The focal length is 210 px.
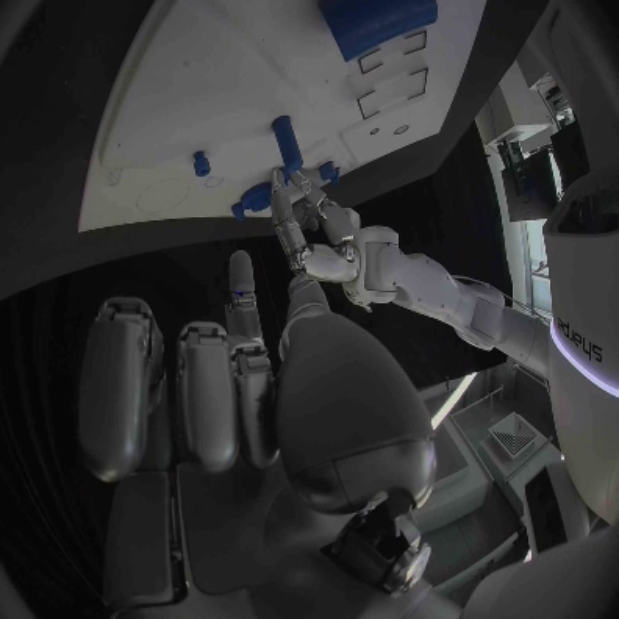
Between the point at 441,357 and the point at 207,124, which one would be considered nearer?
the point at 207,124

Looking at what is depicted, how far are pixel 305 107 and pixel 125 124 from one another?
0.14m

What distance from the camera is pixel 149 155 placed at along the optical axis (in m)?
0.11

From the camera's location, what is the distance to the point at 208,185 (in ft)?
0.72

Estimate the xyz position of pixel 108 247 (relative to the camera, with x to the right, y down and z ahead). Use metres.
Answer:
(-0.281, -0.073, 0.205)

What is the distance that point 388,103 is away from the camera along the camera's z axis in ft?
0.53

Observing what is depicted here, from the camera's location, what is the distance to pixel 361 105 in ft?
0.51

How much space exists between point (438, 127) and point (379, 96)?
22.6cm

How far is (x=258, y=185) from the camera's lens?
11.15 inches

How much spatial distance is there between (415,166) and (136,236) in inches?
25.19

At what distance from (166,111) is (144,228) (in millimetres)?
206

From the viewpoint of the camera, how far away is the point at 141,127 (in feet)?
0.27

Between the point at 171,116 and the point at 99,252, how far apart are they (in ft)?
0.78

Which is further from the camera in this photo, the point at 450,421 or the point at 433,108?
the point at 450,421

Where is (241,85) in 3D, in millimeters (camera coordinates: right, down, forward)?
(-39, -115, 100)

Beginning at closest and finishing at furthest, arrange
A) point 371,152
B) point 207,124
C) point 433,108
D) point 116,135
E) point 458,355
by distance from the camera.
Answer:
point 116,135 < point 207,124 < point 433,108 < point 371,152 < point 458,355

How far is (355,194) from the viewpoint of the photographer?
0.58 metres

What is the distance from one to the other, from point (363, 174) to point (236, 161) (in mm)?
331

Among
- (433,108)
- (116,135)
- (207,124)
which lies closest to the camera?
(116,135)

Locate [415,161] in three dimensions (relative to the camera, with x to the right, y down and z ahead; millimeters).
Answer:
(272, -294, 451)

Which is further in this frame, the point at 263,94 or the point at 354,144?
the point at 354,144

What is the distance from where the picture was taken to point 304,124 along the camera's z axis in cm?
17.0

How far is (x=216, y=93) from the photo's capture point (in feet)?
0.31
